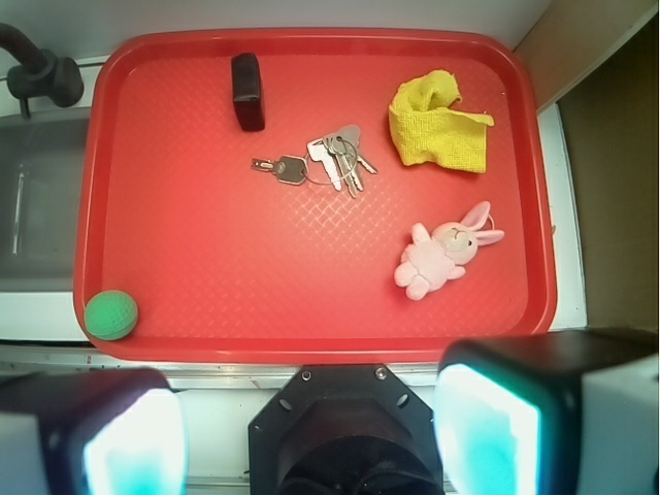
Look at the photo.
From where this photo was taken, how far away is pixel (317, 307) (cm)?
About 29.3 cm from the camera.
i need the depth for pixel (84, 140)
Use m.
0.306 m.
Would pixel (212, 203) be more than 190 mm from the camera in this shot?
yes
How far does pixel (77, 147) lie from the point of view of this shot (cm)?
I'd estimate 30.5 cm.
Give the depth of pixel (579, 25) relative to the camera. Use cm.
About 23.5 cm from the camera.
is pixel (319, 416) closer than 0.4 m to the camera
yes
